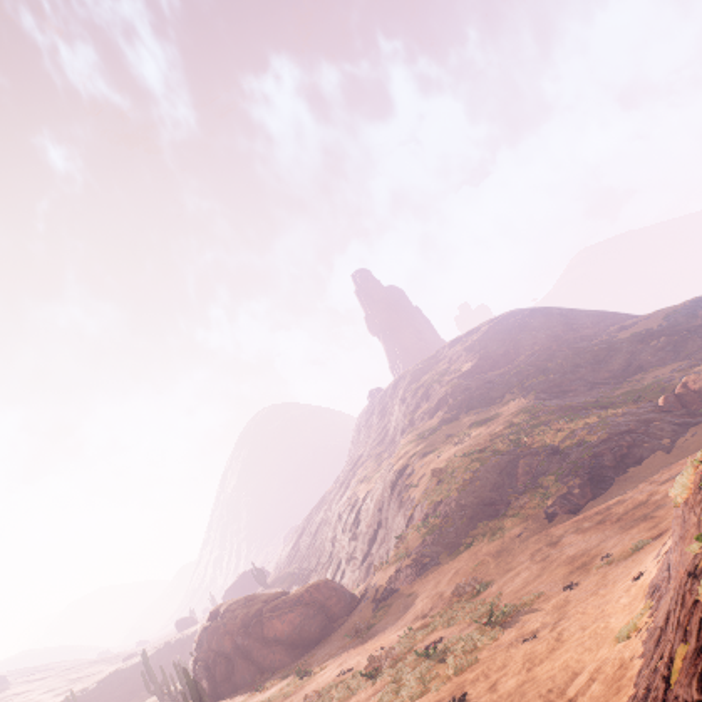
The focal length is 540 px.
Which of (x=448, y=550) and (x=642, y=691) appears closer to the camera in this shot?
(x=642, y=691)

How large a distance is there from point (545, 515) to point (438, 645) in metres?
14.3

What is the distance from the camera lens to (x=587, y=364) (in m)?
59.6

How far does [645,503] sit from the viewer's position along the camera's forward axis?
924 inches

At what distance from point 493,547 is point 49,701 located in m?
69.5

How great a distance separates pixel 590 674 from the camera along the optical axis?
32.7ft

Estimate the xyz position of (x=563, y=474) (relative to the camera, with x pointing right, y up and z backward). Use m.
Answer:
(13.02, -7.92, -33.28)

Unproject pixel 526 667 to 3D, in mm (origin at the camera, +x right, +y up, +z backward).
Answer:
(4105, -7500, -12138)

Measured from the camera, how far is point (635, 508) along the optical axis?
2352 cm

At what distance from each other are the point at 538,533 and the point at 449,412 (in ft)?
119

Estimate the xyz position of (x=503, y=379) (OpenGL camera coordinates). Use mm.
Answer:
(17787, -3933, -64408)

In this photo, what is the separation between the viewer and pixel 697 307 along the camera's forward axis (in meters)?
60.5

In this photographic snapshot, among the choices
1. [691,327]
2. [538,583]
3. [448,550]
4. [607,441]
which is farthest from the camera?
[691,327]

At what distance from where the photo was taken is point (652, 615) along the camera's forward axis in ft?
32.7

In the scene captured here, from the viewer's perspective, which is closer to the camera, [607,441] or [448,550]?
[448,550]

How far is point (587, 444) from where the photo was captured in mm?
35278

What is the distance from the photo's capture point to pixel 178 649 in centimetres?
6588

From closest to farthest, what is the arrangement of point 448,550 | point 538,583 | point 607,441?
point 538,583 < point 448,550 < point 607,441

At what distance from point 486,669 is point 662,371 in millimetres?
45345

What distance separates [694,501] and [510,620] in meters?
9.23

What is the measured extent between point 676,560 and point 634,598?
95.1 inches

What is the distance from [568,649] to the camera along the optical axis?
12.0 m

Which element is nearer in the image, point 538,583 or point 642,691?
point 642,691
